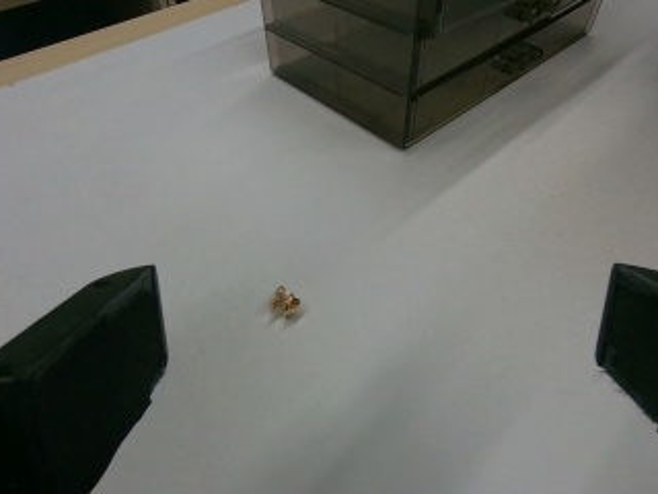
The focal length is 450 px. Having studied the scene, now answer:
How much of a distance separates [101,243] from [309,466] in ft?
0.502

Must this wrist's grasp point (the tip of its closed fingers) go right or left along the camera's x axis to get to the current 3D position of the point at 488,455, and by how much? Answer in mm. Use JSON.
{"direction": "right", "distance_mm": 43}

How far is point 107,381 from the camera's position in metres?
0.069

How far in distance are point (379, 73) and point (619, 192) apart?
0.151 meters

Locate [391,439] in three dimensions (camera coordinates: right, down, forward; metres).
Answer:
(0.023, 0.070, 0.162)

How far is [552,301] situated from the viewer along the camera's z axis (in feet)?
0.651

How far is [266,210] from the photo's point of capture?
24.3 cm

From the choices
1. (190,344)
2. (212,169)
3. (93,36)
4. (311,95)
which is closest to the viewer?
(190,344)

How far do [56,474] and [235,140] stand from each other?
24.8cm

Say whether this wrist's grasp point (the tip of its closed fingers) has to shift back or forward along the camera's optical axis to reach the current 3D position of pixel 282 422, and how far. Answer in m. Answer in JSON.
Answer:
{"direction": "forward", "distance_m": 0.054}

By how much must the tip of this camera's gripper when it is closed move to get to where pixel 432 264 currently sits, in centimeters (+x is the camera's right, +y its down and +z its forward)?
(3.7, 0.1, 10.2)

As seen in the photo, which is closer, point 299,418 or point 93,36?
point 299,418

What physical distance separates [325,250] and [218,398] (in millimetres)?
86

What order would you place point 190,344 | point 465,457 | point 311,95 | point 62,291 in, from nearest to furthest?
point 465,457 < point 190,344 < point 62,291 < point 311,95

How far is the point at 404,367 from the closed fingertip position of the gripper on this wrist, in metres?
0.081

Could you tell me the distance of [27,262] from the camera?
0.733 ft

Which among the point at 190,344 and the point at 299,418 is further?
the point at 190,344

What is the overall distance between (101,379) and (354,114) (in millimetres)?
248

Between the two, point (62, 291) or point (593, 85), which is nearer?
point (62, 291)

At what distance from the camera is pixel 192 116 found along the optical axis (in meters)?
0.305

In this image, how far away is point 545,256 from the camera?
0.708 ft

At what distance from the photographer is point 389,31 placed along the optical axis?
22.9 cm

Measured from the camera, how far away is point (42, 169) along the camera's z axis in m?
0.272

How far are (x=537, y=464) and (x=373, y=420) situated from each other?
6.0 centimetres

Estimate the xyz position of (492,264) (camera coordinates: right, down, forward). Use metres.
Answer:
(0.079, 0.009, 0.214)

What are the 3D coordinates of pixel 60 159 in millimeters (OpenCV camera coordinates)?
(-164, -53, 277)

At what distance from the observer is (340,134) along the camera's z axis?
285 millimetres
